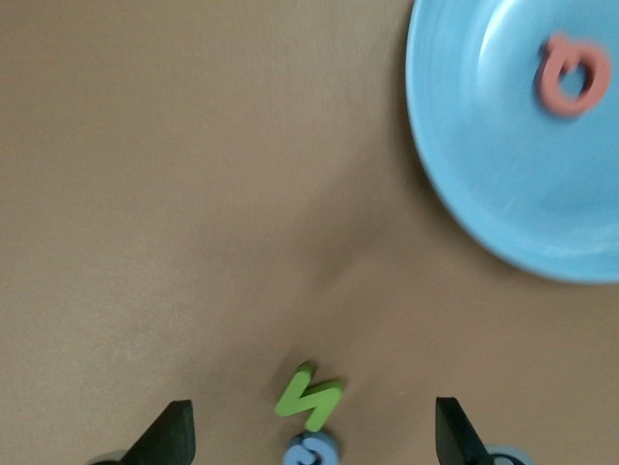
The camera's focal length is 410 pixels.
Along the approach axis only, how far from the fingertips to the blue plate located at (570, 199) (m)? 0.058 m
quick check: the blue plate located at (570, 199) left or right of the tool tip right
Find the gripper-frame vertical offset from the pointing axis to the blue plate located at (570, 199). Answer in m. 0.083 m up
